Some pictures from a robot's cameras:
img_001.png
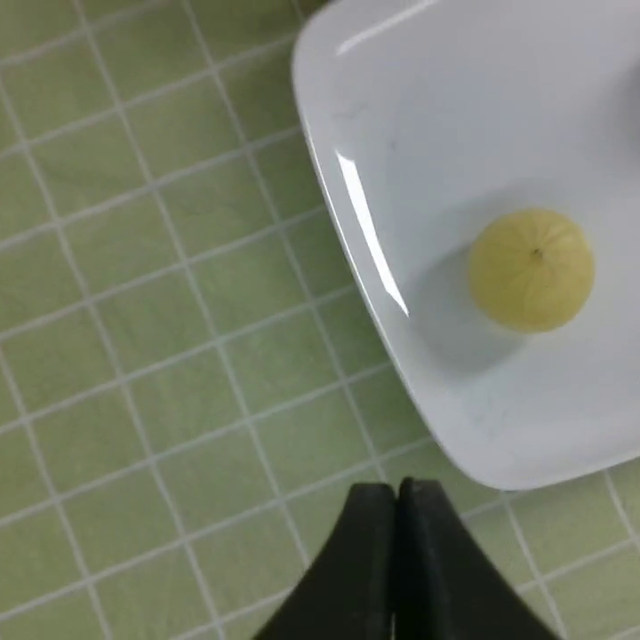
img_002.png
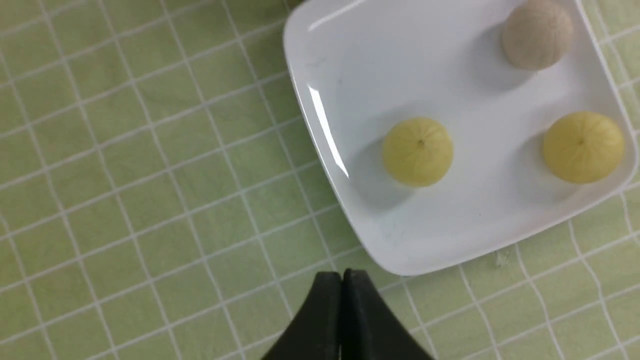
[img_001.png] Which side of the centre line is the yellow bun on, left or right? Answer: Right
